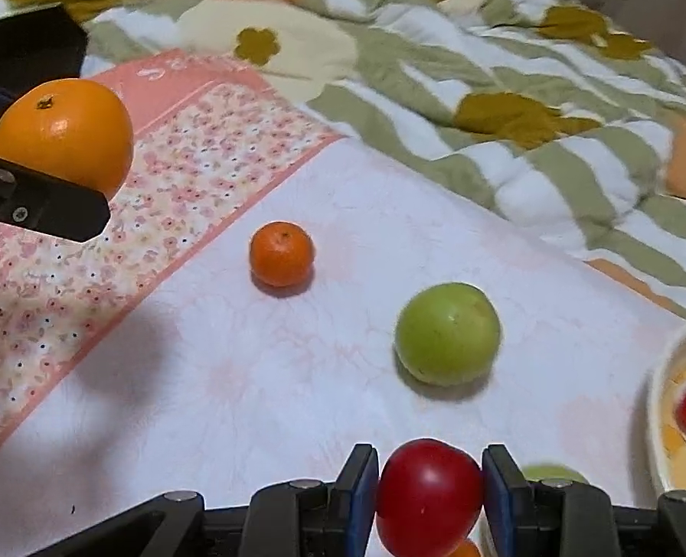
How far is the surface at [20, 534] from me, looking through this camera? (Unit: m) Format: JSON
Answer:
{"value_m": 0.215}
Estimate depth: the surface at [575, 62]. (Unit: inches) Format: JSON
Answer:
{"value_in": 36.7}
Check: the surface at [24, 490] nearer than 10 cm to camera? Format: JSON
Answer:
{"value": false}
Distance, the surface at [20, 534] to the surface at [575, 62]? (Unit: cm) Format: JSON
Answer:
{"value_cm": 105.0}
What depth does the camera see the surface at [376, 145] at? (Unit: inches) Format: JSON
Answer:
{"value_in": 27.0}
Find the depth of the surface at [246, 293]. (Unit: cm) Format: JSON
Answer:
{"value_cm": 31.5}
